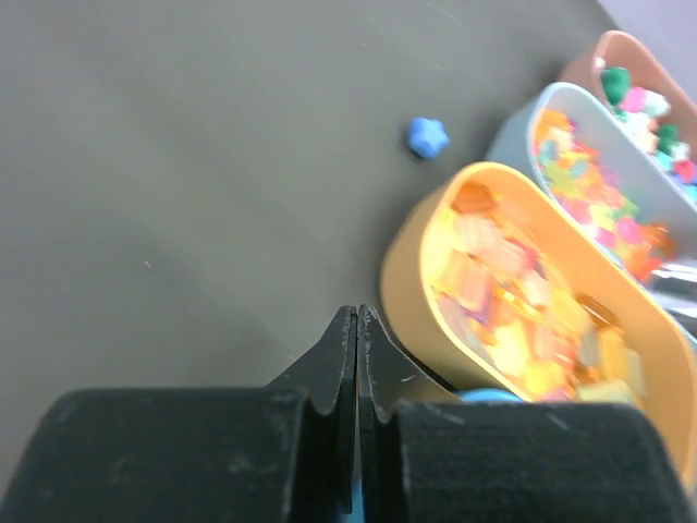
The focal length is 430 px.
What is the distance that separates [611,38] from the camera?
0.309m

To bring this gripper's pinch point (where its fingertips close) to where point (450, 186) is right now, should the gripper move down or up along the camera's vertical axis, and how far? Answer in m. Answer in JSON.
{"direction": "up", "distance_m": 0.053}

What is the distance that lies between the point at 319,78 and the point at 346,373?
0.612ft

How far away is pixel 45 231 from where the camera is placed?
0.502 ft

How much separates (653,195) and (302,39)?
25.9 centimetres

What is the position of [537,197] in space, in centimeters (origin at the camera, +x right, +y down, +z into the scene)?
(9.6, -3.4, 22.1)

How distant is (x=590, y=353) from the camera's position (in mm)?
243

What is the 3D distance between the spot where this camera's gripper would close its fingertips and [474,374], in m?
0.066

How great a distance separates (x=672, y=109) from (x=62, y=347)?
17.11 inches

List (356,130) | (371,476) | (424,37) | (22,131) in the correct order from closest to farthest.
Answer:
(371,476)
(22,131)
(356,130)
(424,37)

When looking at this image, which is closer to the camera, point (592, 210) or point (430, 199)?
point (430, 199)

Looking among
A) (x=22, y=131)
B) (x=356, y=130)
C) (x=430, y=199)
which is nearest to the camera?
(x=22, y=131)

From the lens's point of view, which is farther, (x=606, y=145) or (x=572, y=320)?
(x=606, y=145)

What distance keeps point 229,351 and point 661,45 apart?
1.779 ft

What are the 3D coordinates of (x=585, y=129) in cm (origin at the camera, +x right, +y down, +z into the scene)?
(15.6, -9.0, 28.5)

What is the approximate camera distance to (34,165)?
0.157 meters

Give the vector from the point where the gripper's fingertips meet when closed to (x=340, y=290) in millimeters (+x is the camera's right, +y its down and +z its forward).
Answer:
(-7, -6, 51)

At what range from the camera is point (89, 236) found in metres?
0.159

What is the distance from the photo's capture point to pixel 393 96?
250 mm

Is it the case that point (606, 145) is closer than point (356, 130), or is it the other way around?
point (356, 130)

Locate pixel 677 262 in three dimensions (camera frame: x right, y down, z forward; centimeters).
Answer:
(24.3, 0.0, 31.6)

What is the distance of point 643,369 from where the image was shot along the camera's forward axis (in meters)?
0.248

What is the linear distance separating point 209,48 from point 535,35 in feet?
0.880

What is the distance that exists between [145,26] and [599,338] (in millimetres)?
291

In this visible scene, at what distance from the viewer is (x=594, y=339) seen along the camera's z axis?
0.816 feet

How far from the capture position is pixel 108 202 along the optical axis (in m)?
0.165

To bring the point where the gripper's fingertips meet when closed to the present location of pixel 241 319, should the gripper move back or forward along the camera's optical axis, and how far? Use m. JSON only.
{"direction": "forward", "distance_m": 0.027}
